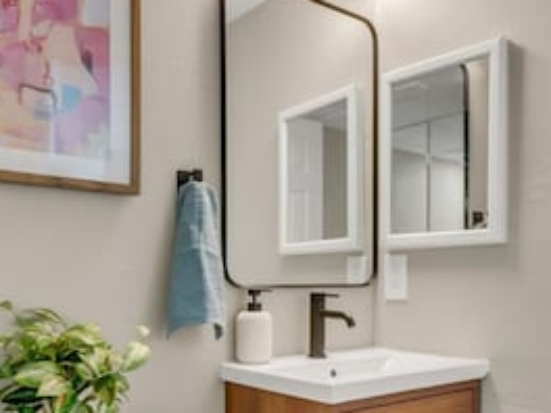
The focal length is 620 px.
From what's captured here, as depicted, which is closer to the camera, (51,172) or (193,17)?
(51,172)

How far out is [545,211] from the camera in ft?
4.87

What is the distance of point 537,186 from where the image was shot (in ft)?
4.96

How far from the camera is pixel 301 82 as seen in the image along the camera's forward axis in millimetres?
1829

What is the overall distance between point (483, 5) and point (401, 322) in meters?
0.92

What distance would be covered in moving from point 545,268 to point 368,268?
0.58 metres

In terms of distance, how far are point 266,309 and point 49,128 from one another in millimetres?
700

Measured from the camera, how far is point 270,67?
1772mm

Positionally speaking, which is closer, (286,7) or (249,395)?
(249,395)

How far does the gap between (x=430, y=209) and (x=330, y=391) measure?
0.70 metres

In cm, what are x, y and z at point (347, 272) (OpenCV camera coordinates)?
(22, 20, 187)

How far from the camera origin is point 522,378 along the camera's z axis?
1481 mm

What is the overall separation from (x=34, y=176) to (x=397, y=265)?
1015 mm

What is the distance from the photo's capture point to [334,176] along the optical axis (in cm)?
187

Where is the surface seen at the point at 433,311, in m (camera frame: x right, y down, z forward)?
(0.46, 0.31, 1.74)

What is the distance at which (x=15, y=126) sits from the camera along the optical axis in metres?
1.39

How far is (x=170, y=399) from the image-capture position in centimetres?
150

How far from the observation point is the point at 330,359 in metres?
1.69

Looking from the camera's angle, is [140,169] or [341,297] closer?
[140,169]

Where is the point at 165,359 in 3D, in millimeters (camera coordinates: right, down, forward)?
(-259, 375, 1516)

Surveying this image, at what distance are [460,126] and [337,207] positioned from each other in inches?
16.7
